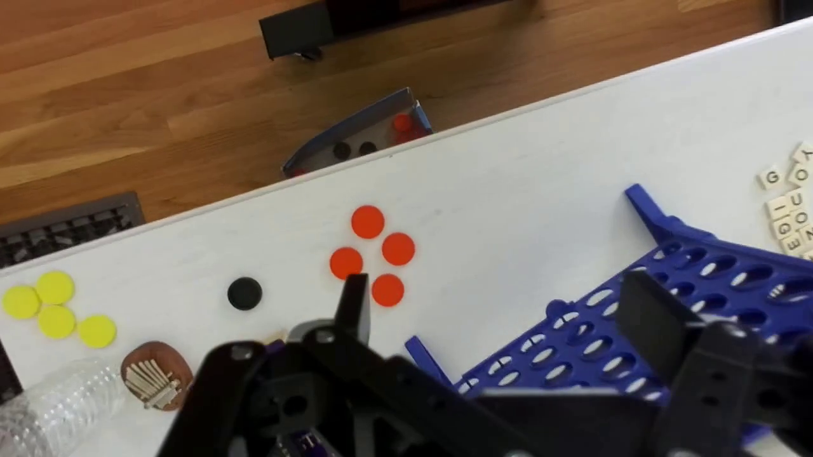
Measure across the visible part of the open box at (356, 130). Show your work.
True span ≈ 23.4 cm
Edge pixels: (295, 151), (423, 109)
Apparent span = √((423 - 295)² + (151 - 109)²) = 135 px
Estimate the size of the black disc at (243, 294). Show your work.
True span ≈ 3.5 cm
Edge pixels: (232, 305), (257, 281)
Apparent span = √((257 - 232)² + (305 - 281)²) = 35 px
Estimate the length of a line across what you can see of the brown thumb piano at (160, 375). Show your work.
True span ≈ 5.8 cm
Edge pixels: (136, 398), (181, 355)
Apparent span = √((181 - 136)² + (398 - 355)²) = 62 px
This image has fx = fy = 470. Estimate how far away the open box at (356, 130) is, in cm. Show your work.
Depth = focal length × true span / apparent span = 470 × 23.4 / 135 = 81.5 cm
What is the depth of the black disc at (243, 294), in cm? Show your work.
Depth = focal length × true span / apparent span = 470 × 3.5 / 35 = 47.0 cm
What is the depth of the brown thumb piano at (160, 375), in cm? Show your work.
Depth = focal length × true span / apparent span = 470 × 5.8 / 62 = 44.0 cm
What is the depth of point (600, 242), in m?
0.458
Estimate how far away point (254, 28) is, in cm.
101.3
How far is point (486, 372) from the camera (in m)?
0.396
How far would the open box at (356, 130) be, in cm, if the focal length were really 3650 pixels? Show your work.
Depth = focal length × true span / apparent span = 3650 × 23.4 / 135 = 632.7 cm
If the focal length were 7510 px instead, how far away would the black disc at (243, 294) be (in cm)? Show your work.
Depth = focal length × true span / apparent span = 7510 × 3.5 / 35 = 751.0 cm
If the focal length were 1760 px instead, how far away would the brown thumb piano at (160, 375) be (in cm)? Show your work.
Depth = focal length × true span / apparent span = 1760 × 5.8 / 62 = 164.6 cm
